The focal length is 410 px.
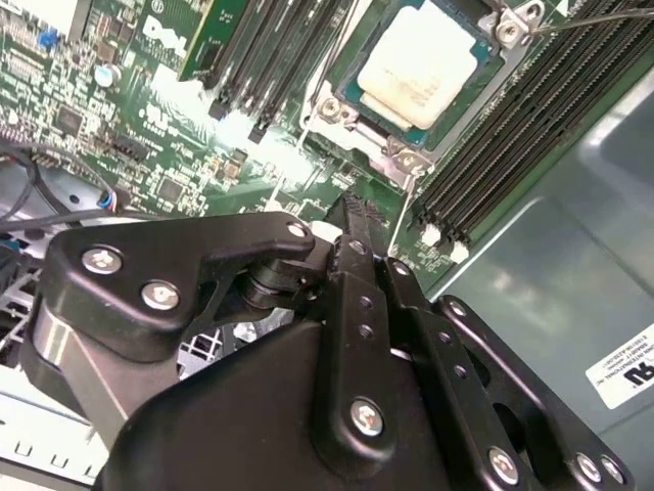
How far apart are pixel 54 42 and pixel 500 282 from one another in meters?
0.24

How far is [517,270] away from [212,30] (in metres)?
0.18

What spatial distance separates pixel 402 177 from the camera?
0.20 meters

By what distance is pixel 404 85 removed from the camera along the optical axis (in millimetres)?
184

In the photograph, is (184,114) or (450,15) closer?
(450,15)

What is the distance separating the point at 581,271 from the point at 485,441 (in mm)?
129

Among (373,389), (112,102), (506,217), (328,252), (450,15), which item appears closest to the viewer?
(373,389)

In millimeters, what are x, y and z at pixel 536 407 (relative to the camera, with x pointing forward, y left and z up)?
(94, -50, -38)

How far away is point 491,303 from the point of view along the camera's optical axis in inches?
8.08

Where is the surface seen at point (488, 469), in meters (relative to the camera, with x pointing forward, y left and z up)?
(0.063, -0.026, -0.036)

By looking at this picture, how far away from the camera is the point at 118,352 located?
0.07 meters

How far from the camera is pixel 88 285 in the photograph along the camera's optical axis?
0.208ft

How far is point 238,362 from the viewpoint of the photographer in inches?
2.69

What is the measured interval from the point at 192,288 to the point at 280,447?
3.2 centimetres

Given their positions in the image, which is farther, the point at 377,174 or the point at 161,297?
the point at 377,174

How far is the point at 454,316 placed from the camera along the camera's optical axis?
114 mm

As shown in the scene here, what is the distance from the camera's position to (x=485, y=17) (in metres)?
0.17

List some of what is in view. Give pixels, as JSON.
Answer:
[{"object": "thin bright wire rod", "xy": [614, 16]}]
